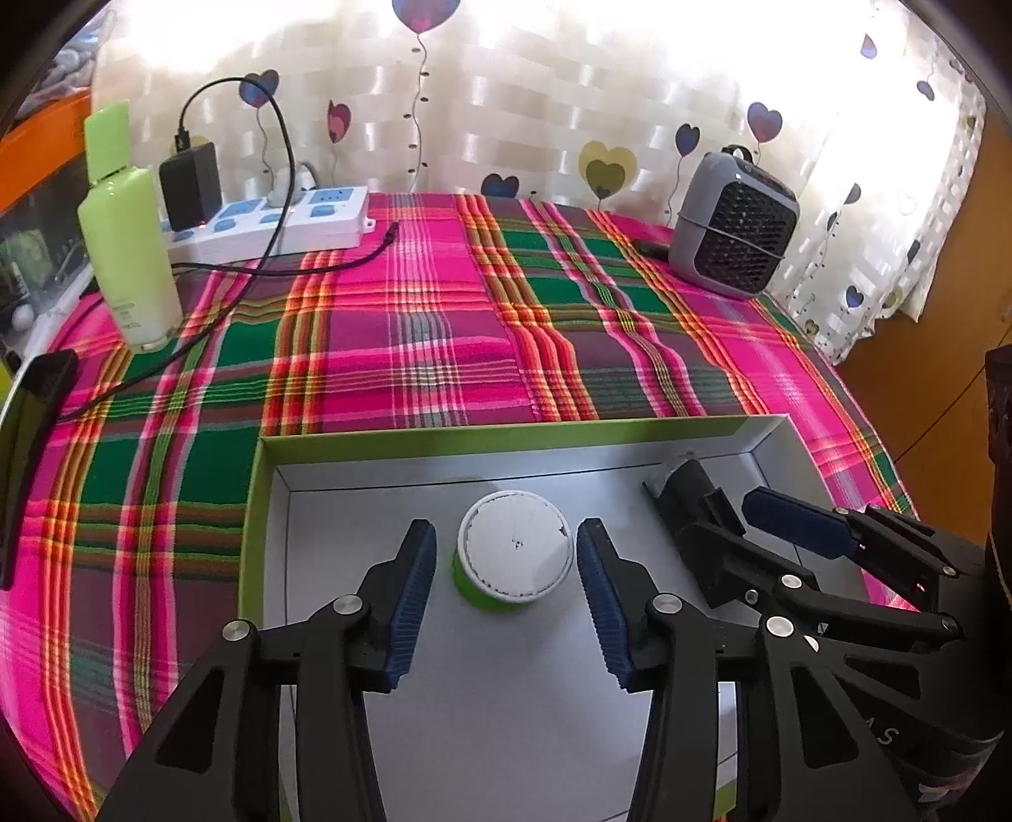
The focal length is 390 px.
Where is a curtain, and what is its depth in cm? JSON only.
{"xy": [506, 95], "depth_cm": 28.3}
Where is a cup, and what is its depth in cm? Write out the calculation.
Position in the image: (513, 557)
Opposite edges: (453, 554), (573, 544)
Size in pixels = sqrt((573 - 453)^2 + (554 - 544)^2) = 120 px
Physical size ≈ 3.5 cm
Depth = focal length * physical size / size in pixels = 390 * 3.5 / 120 = 11.4 cm
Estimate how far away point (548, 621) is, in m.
0.125
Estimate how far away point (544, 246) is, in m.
0.295
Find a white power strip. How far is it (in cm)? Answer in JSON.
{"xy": [272, 222], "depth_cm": 21.4}
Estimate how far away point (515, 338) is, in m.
0.207
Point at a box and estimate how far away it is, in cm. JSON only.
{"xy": [506, 440], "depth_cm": 13.3}
